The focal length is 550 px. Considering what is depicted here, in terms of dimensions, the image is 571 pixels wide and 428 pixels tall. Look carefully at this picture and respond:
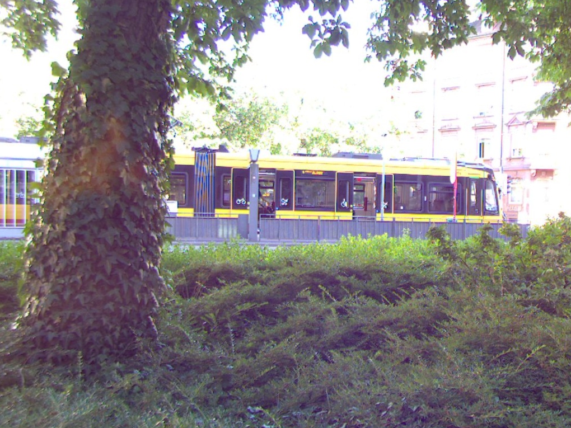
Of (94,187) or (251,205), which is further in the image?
(251,205)

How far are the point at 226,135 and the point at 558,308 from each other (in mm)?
34421

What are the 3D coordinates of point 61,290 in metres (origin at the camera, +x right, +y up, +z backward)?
(-1.31, -0.43, -3.41)

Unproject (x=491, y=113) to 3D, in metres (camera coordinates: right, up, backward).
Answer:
(17.73, 8.27, -45.83)

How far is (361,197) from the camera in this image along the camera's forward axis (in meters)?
24.3

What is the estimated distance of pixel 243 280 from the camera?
18.9 feet

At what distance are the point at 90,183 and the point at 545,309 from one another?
3.80 m

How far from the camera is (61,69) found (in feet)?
11.3

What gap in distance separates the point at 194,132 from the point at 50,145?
112 feet

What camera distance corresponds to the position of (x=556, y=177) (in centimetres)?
4220

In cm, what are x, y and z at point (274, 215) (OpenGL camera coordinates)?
(-36, -5, -1990)

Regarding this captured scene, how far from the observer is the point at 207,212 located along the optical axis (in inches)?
772

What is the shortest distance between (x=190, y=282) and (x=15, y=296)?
8.20 feet

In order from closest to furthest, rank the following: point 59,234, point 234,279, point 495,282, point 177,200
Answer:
point 59,234 → point 495,282 → point 234,279 → point 177,200

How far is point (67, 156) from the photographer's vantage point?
3.48 metres

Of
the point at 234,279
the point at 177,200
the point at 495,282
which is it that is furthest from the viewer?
the point at 177,200

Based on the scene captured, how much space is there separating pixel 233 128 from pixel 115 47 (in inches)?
1358

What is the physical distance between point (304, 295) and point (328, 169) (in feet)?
58.9

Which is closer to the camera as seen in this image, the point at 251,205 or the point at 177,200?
the point at 251,205

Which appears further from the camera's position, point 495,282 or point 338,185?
point 338,185

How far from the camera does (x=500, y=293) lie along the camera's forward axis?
14.9 ft

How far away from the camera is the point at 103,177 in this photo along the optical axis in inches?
137

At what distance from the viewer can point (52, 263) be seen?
340cm
